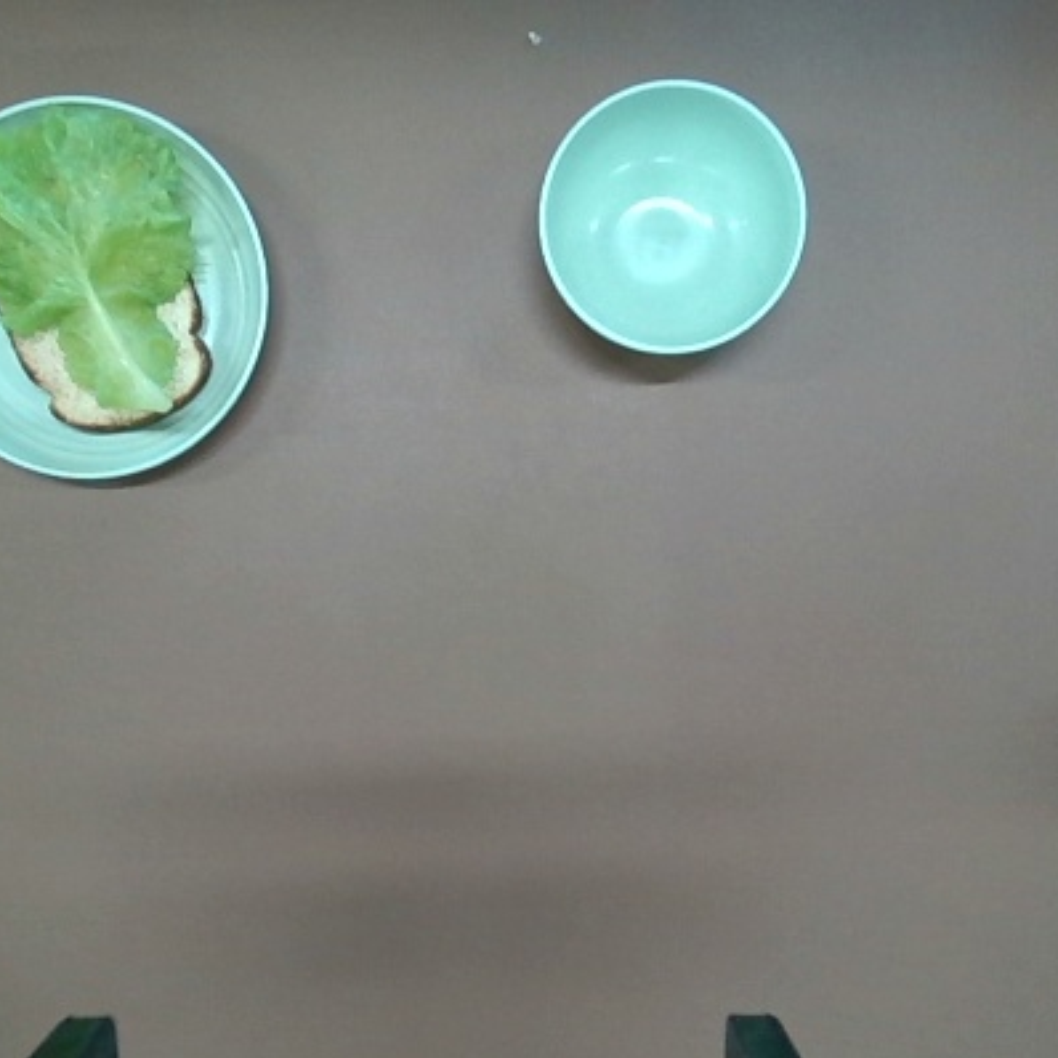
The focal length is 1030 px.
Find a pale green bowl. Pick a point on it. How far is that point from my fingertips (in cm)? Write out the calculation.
Where the fingertips would meet: at (425, 1038), depth ≈ 16.4 cm
Pale green bowl: at (673, 198), depth ≈ 55.5 cm
Forward = object depth - fingertip depth = 55.5 - 16.4 = 39.1 cm
Right of the fingertips ≈ 11.0 cm
Down from the fingertips ≈ -30.6 cm
Total distance = sqrt(forward^2 + right^2 + down^2) = sqrt(39.1^2 + 11.0^2 + (-30.6)^2) = 50.9 cm
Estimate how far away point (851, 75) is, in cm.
56.2
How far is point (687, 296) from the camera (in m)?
0.561
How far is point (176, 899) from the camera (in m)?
0.611
